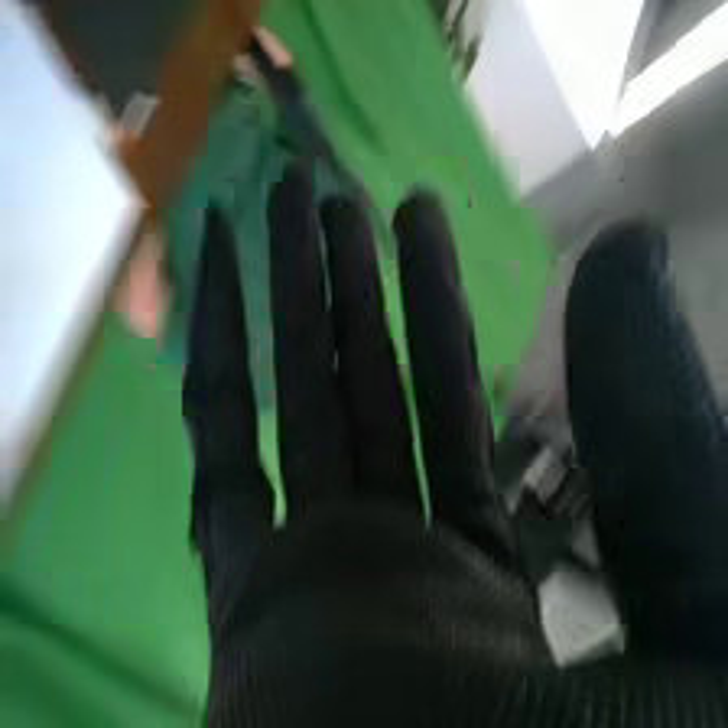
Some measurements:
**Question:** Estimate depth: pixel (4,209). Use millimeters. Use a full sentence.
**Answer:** From the viewpoint of this photo, pixel (4,209) is 209 millimeters away.

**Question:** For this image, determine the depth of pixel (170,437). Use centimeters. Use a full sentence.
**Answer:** Pixel (170,437) has a depth from the camera of 118.4 centimeters.

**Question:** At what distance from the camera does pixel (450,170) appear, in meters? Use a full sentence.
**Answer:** From the lens, pixel (450,170) is about 1.282 meters away.

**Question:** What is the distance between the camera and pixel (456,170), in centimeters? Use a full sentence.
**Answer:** From where the picture was taken, pixel (456,170) is about 128.7 centimeters away.

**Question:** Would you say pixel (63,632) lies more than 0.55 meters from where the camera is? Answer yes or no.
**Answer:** yes

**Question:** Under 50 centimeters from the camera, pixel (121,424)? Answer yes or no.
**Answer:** no

